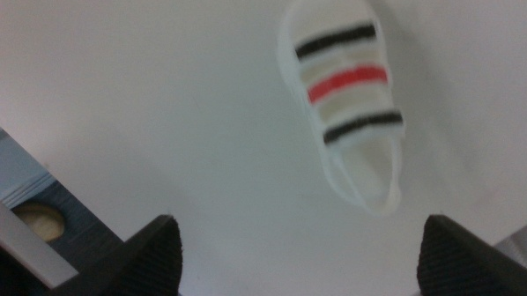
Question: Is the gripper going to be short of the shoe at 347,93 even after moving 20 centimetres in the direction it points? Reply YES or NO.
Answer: NO

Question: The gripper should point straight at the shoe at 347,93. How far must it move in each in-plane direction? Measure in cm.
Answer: I'd say 3 centimetres right and 3 centimetres up.

